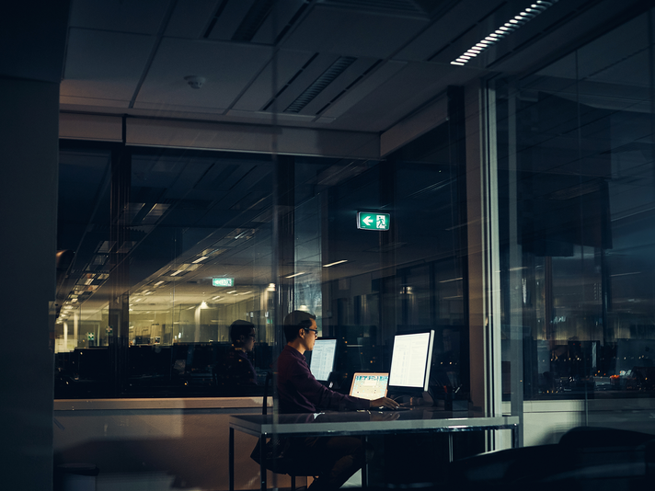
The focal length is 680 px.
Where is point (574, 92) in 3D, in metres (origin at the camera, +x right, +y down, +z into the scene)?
(1.69, -1.05, 4.59)

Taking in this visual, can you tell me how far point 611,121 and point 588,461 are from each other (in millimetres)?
2331

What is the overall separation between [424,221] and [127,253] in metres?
2.31

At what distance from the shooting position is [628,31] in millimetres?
3953

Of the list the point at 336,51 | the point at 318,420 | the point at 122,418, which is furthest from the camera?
the point at 122,418

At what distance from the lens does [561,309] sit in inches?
177

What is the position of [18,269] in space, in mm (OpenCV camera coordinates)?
(-1697, 134, 3838)

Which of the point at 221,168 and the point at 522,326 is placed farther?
the point at 221,168

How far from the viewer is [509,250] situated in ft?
15.2

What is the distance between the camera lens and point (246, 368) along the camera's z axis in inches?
220

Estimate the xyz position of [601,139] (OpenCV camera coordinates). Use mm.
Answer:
(1867, -725, 4578)

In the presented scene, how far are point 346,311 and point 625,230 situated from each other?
212 cm

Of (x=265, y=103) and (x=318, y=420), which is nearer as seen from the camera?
(x=318, y=420)

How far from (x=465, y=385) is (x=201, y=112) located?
9.81 ft

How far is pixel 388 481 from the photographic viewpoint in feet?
15.4

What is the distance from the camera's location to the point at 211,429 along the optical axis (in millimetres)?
5443

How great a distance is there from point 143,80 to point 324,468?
2.92m

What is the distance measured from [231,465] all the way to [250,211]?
2.01 m

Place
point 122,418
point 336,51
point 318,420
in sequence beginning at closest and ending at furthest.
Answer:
point 318,420 < point 336,51 < point 122,418

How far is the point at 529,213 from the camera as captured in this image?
470cm

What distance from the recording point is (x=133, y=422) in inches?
208

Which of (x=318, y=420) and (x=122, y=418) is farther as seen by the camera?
(x=122, y=418)

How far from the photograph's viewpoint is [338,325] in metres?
5.22
